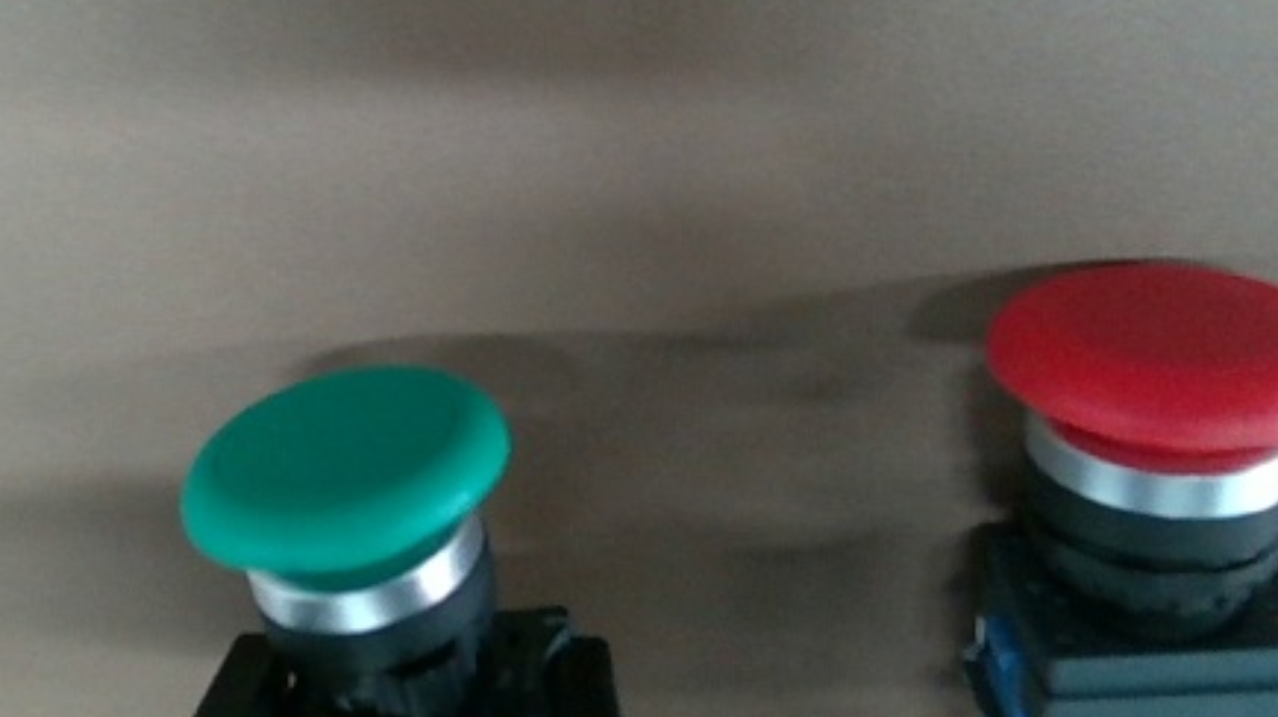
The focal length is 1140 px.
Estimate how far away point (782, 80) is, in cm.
14.3
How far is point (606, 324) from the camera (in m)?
0.157
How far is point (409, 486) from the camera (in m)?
0.126
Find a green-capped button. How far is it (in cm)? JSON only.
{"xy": [333, 480], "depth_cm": 12.8}
